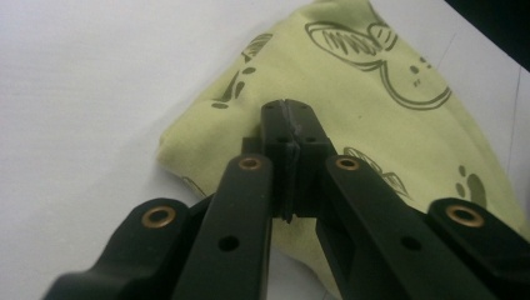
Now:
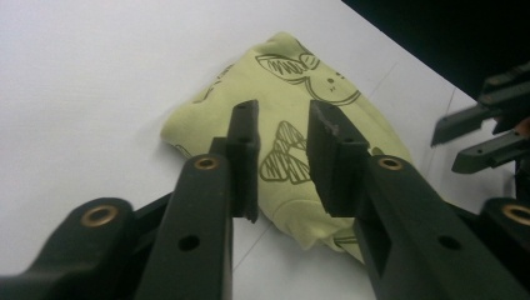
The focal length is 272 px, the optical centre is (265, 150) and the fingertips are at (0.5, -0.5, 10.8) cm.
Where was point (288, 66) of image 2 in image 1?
[354, 42]
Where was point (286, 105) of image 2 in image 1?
[352, 103]
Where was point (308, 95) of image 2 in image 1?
[383, 90]
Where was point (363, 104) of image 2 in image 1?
[454, 108]
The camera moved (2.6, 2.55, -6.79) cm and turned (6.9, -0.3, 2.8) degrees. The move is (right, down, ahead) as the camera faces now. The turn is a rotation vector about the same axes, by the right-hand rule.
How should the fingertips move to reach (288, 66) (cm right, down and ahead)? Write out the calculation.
Same point in image 1: (354, 42)
Lens distortion: small
Without the rotation = (354, 42) rotated by (-6.9, 0.3, -2.8) degrees = (348, 74)
Shift in x = 348 - 288 = 60 px
Pixels from centre = 348 - 265 = 83 px
Depth = (focal length × move right - pixels from centre × move ahead) / shift = (272 × 2.6 - 83 × (-6.79)) / 60 = (707.2 - (-563.57)) / 60 = 1270.77 / 60 = 21.2 cm
Right of the camera = (x - centre x) × depth / focal length = (288 - 265) × 21.2 / 272 = 1.8 cm
Down from the camera = (y - centre y) × depth / focal length = (66 - 150) × 21.2 / 272 = -6.5 cm
From the fingertips = (right, down, depth) - fingertips = (1.8, -6.5, 21.2) - (0.5, -0.5, 10.8) = (1.3, -6.0, 10.4) cm
Between the fingers? no
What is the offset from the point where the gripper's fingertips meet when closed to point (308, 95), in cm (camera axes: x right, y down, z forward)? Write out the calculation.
Same point in image 1: (383, 90)
Lens distortion: small
Without the rotation = (383, 90) rotated by (-6.9, 0.3, -2.8) degrees = (380, 118)
Shift in x = 380 - 308 = 72 px
Pixels from centre = 380 - 265 = 115 px
Depth = (focal length × move right - pixels from centre × move ahead) / shift = (272 × 2.6 - 115 × (-6.79)) / 72 = (707.2 - (-780.85)) / 72 = 1488.05 / 72 = 20.7 cm
Right of the camera = (x - centre x) × depth / focal length = (308 - 265) × 20.7 / 272 = 3.3 cm
Down from the camera = (y - centre y) × depth / focal length = (95 - 150) × 20.7 / 272 = -4.2 cm
From the fingertips = (right, down, depth) - fingertips = (3.3, -4.2, 20.7) - (0.5, -0.5, 10.8) = (2.8, -3.7, 9.9) cm
Between the fingers? no
